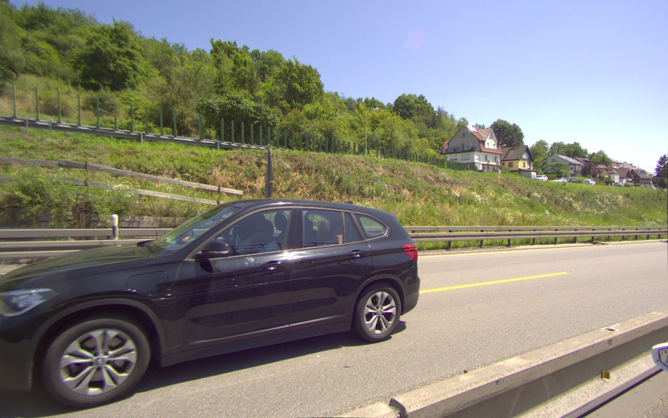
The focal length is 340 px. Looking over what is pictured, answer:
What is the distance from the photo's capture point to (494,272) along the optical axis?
332 inches

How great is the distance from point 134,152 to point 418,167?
68.4 ft

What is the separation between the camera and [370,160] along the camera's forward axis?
24911 millimetres

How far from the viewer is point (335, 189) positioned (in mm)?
19739

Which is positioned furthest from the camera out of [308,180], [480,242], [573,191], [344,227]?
[573,191]

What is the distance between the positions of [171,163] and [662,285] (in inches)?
660

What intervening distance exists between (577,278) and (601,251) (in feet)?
24.5

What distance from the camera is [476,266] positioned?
917cm

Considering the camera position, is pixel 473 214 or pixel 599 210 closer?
pixel 473 214

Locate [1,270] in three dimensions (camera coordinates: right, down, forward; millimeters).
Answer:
(-7563, 1267, 7738)

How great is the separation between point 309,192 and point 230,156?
4.45 meters

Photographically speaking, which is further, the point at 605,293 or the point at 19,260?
the point at 19,260

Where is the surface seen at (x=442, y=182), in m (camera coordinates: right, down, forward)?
(8.84, -2.33, 28.55)

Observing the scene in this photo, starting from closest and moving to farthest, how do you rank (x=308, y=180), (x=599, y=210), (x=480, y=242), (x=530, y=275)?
(x=530, y=275) → (x=480, y=242) → (x=308, y=180) → (x=599, y=210)

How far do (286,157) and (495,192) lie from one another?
68.6ft

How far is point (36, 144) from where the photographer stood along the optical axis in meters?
12.6

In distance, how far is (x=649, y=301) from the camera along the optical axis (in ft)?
19.7

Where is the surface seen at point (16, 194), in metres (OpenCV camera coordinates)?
(-7.60, -0.39, 8.15)

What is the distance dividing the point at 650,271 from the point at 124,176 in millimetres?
15596

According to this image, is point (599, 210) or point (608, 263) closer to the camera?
point (608, 263)

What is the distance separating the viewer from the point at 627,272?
352 inches

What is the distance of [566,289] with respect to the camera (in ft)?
22.1

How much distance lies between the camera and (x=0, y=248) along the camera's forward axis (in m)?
6.76
